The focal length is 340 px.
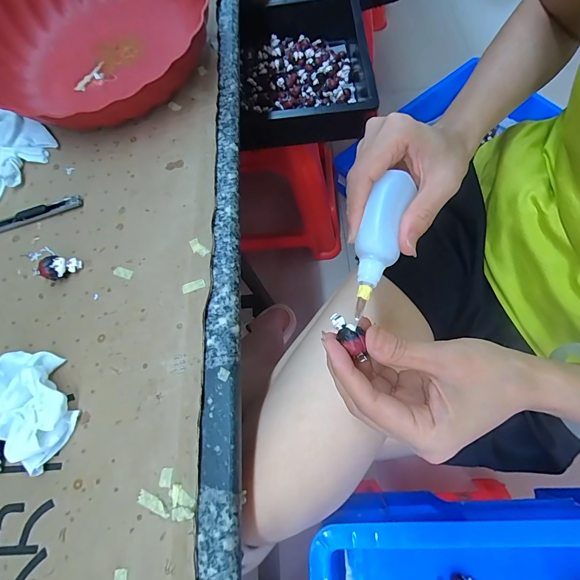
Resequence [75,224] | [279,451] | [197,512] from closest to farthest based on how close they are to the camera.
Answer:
[197,512] < [279,451] < [75,224]

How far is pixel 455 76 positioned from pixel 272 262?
0.88 m

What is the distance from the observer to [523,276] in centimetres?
29.1

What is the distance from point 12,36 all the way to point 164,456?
0.48m

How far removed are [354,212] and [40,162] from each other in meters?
0.34

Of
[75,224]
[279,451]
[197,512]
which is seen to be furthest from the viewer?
[75,224]

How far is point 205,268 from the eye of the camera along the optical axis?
288 millimetres

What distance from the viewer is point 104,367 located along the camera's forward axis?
0.27 metres

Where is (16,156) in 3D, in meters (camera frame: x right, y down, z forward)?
(-0.273, -0.137, 0.351)

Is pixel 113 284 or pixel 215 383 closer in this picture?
pixel 215 383

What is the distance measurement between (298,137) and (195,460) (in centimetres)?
53.6

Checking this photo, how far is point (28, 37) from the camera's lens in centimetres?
39.3

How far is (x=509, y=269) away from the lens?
301 mm

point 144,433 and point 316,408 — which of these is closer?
point 144,433

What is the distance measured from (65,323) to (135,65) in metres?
0.30

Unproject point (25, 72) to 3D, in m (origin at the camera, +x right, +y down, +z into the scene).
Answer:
(-0.298, -0.251, 0.389)

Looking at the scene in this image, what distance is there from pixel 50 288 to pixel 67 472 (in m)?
0.15

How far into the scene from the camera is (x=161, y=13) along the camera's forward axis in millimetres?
382

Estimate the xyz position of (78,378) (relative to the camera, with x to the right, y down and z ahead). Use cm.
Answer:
(-15.9, 6.6, 27.5)

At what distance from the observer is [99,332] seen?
283 mm

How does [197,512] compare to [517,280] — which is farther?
[517,280]

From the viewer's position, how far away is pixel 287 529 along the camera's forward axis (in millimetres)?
285

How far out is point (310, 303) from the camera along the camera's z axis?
102.6 centimetres
